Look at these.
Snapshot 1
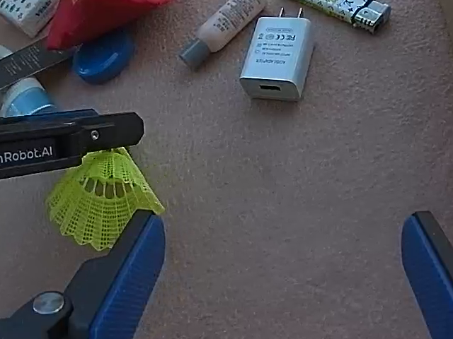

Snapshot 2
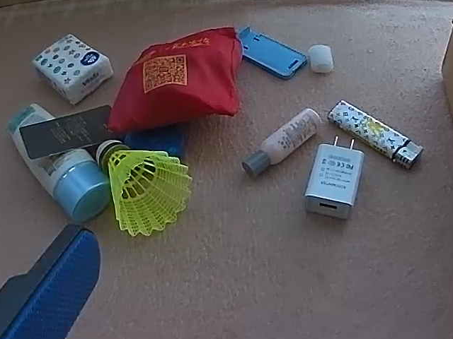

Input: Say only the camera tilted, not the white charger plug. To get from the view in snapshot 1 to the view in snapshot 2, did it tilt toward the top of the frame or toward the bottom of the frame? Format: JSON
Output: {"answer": "toward the top of the frame"}
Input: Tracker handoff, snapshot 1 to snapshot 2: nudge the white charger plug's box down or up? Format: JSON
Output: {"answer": "down"}
